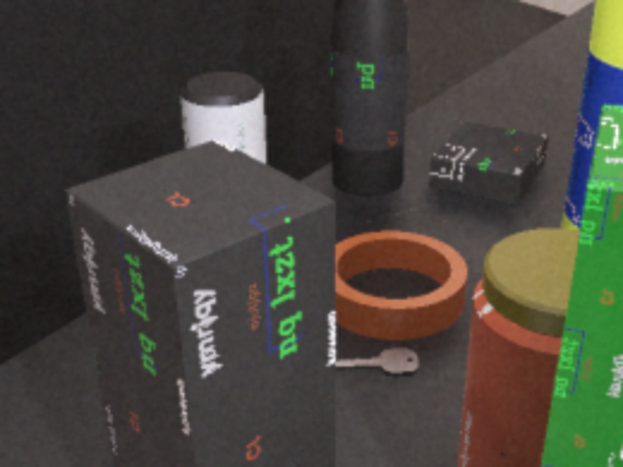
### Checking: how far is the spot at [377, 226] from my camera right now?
About 71.2 centimetres.

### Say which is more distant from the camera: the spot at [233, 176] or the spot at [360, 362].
The spot at [360, 362].

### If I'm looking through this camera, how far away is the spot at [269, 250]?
About 30.0 centimetres.

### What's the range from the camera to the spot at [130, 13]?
About 100.2 centimetres.

